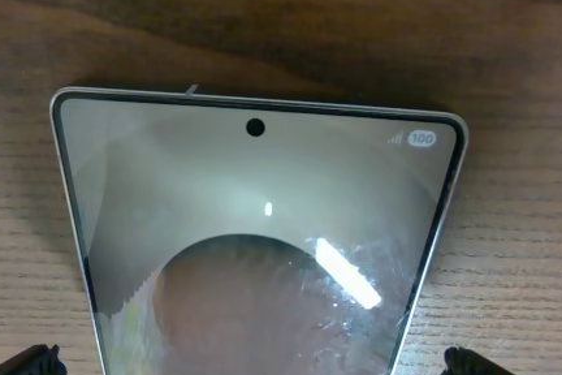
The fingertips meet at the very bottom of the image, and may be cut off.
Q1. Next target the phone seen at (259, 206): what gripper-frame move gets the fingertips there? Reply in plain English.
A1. Roughly 0.0 cm to the right, 3.5 cm up and 1.3 cm forward.

